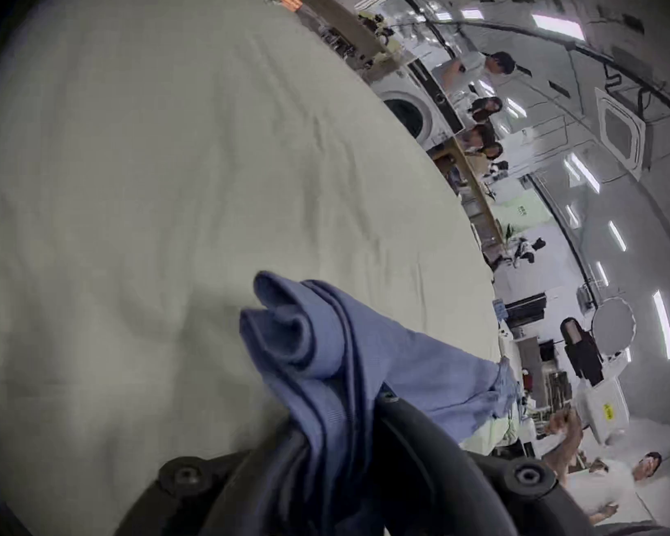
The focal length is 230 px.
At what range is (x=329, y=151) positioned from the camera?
24.7 cm

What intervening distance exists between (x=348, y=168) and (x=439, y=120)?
1.380 metres

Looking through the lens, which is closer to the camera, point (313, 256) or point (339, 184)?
point (313, 256)

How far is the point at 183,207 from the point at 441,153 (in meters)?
1.800

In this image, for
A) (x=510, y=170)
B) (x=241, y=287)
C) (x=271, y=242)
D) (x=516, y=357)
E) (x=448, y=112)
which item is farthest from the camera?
(x=510, y=170)

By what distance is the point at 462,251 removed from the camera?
655mm

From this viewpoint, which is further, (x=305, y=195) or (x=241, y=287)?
(x=305, y=195)

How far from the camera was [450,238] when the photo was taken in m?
0.569

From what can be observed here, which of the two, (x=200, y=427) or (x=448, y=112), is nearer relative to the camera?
(x=200, y=427)

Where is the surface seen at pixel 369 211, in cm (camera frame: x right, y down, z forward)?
(4.0, -6.7, 26.6)

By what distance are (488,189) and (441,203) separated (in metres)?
4.332

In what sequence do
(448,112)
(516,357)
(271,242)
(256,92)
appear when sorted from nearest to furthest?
(271,242) < (256,92) < (448,112) < (516,357)

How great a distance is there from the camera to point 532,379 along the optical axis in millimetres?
2264

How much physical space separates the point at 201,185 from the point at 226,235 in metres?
0.036

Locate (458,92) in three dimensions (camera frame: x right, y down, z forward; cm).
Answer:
(83.5, -126.5, 118.8)

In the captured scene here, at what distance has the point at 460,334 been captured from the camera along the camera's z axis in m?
0.373

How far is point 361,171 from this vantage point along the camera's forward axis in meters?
0.293

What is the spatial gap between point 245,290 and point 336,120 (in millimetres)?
296

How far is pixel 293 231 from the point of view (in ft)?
0.543

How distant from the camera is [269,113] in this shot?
0.623 feet

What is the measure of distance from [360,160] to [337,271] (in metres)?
0.198

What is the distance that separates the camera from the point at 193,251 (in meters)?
0.108

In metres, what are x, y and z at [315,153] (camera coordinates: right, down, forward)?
(-0.022, -0.119, 0.224)
